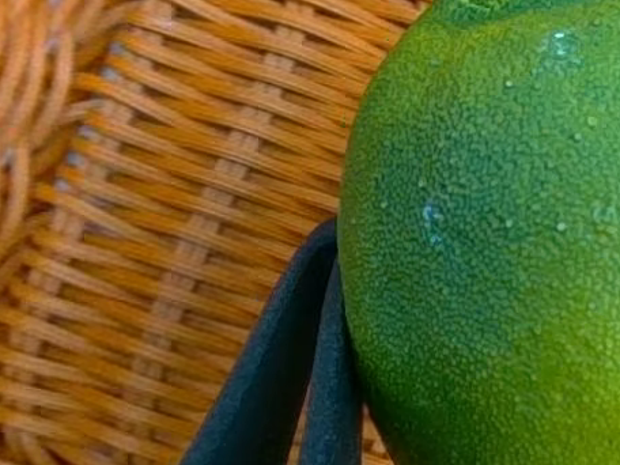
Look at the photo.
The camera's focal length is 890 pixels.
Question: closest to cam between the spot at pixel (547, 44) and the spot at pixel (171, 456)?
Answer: the spot at pixel (547, 44)

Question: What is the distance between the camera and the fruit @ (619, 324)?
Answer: about 79 mm

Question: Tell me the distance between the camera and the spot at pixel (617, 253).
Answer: about 79 mm

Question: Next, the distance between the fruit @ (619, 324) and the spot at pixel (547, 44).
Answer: about 29 mm

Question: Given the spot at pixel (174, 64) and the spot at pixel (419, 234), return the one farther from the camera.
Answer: the spot at pixel (174, 64)

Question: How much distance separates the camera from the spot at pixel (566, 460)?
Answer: about 84 mm

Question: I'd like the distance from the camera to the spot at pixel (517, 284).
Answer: about 83 mm

